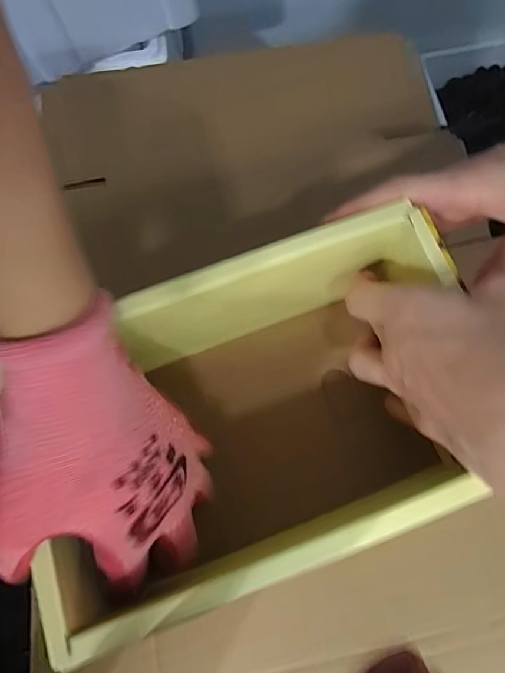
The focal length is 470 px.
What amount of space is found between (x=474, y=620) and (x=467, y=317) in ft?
0.672

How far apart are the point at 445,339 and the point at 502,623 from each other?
20.3cm

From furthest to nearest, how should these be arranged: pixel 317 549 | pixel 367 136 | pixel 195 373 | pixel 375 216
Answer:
pixel 367 136, pixel 195 373, pixel 375 216, pixel 317 549

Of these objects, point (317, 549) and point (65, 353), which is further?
point (317, 549)

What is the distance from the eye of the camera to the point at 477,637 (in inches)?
10.91

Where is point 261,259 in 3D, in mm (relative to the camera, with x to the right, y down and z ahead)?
(5, -39, 235)

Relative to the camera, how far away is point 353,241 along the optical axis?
241mm

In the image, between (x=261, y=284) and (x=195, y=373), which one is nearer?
(x=261, y=284)

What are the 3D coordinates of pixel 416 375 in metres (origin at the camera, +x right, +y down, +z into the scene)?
(0.076, 0.018, 0.210)

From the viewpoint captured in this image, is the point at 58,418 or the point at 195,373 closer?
the point at 58,418

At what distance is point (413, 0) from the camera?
3.534 feet

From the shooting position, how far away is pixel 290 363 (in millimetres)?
322

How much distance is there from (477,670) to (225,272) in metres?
0.275

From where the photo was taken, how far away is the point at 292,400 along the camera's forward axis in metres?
0.321

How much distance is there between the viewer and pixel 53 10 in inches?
25.27

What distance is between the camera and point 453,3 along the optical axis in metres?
1.080

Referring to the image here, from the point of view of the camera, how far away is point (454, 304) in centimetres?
19.6

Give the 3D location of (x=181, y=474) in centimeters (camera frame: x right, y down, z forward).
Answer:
(-3.1, 6.2, 21.5)

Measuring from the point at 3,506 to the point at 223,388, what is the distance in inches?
6.32

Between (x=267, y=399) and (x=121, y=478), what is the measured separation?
0.145m

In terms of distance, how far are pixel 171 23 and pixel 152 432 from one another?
2.440 ft

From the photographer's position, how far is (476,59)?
1.205 metres

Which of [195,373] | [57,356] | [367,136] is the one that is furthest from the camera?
[367,136]
